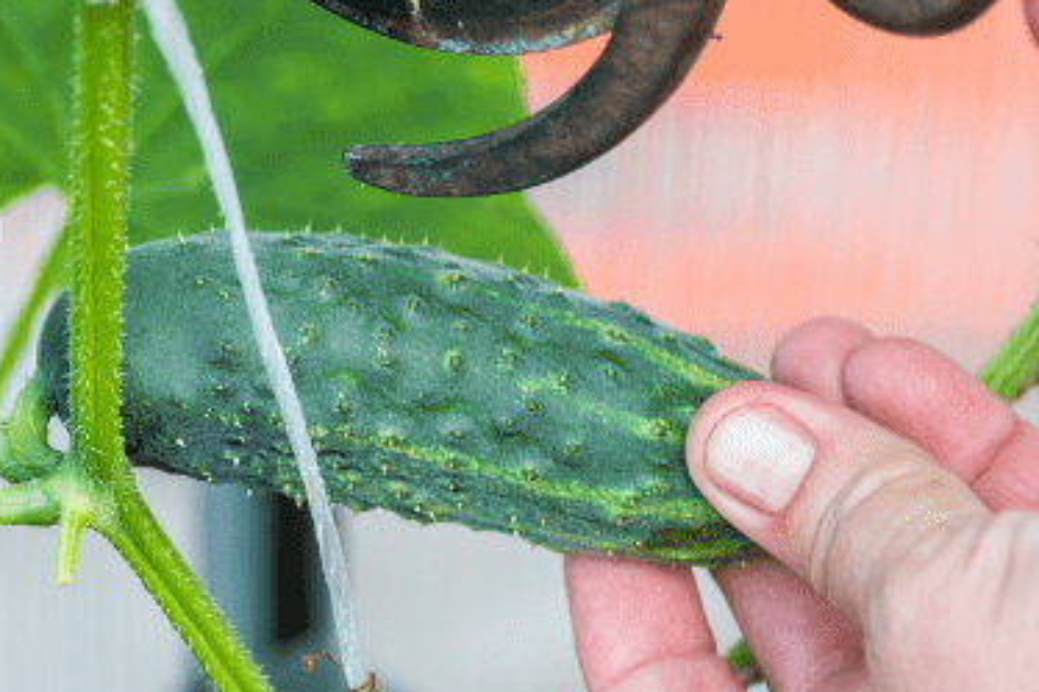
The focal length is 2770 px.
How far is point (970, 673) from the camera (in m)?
0.346
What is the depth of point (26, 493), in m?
0.350
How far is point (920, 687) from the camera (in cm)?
35.2
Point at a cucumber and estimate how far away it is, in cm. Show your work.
Position in the image: (418, 390)
Opposite edges: (51, 312), (745, 546)
Apparent size = √((745 - 51)² + (546 - 312)²) = 732 px
Actual size ≈ 9.9 cm
Distance from the camera = focal length · actual size / apparent size = 2770 · 9.9 / 732 = 37.5 cm
